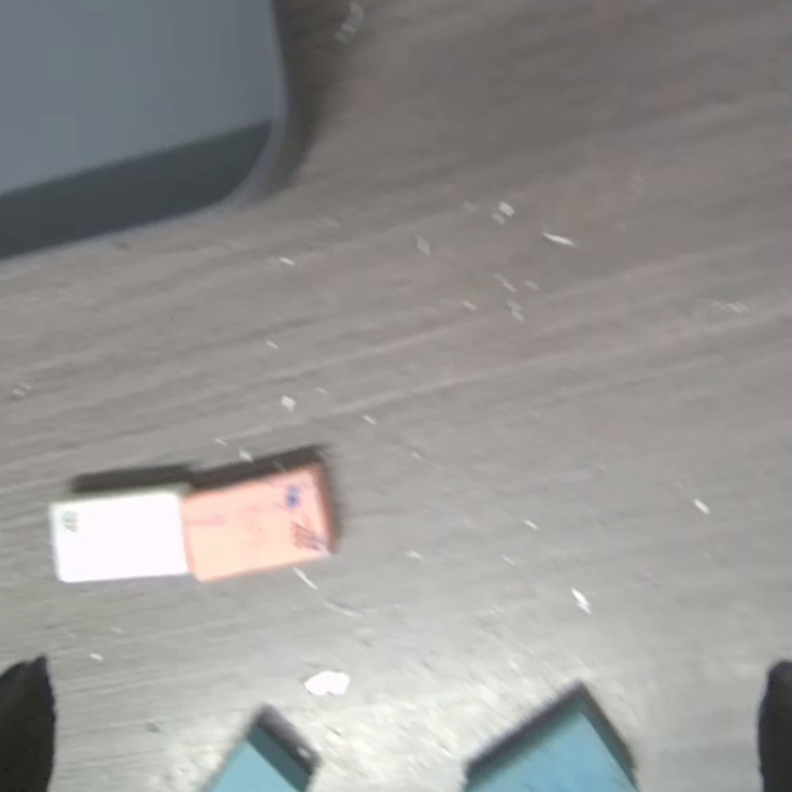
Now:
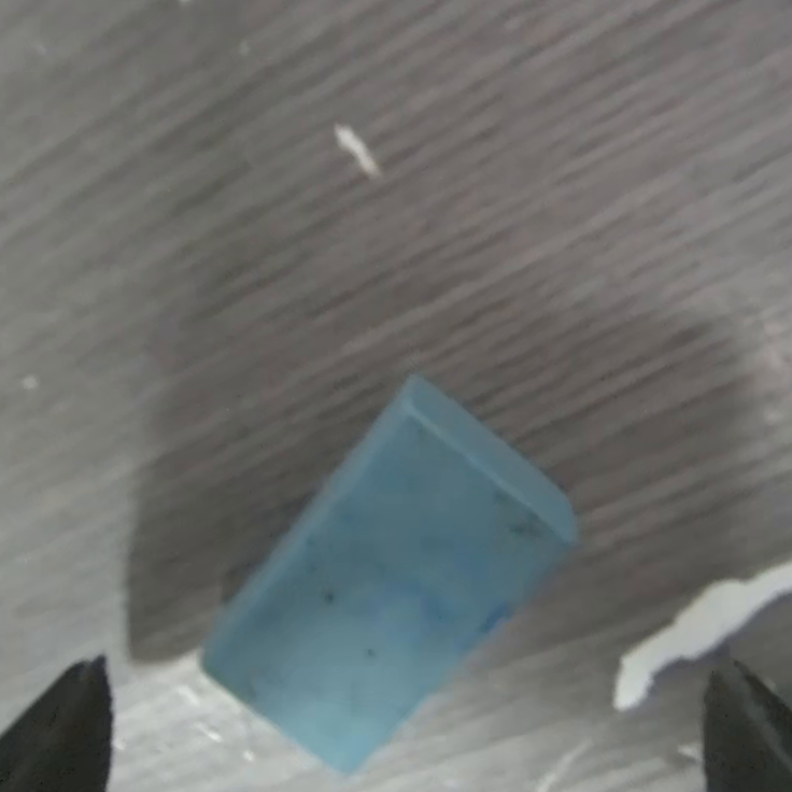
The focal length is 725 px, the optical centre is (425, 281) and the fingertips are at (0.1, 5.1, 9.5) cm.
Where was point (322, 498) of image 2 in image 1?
[538, 745]
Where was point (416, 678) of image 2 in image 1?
out of view
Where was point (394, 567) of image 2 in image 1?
[560, 782]
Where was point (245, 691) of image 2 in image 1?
out of view
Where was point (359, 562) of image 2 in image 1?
[546, 776]
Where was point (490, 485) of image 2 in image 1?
[608, 759]
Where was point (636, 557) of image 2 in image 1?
out of view
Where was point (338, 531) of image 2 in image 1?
[541, 760]
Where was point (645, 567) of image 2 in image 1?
out of view
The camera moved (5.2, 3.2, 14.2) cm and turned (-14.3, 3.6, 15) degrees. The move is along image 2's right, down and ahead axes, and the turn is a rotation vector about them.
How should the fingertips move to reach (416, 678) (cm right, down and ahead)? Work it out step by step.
Same point in image 1: out of view, so can't triangulate
Estimated depth ~ 8.8 cm
Right of the camera ~ -0.1 cm
Down from the camera ~ 4.5 cm
Offset = (right, down, depth) - fingertips = (-0.1, 4.5, 8.8) - (0.1, 5.1, 9.5) = (-0.2, -0.6, -0.7) cm
Would closing now pinch that exact spot? yes
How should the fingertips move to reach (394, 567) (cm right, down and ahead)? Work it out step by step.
Same point in image 1: (560, 782)
Lens distortion: small, but non-square pixels can throw off triangulation
Estimated depth ~ 8.3 cm
Right of the camera ~ -0.4 cm
Down from the camera ~ 3.1 cm
Offset = (right, down, depth) - fingertips = (-0.4, 3.1, 8.3) - (0.1, 5.1, 9.5) = (-0.5, -2.0, -1.2) cm
Would closing now pinch that exact spot? no
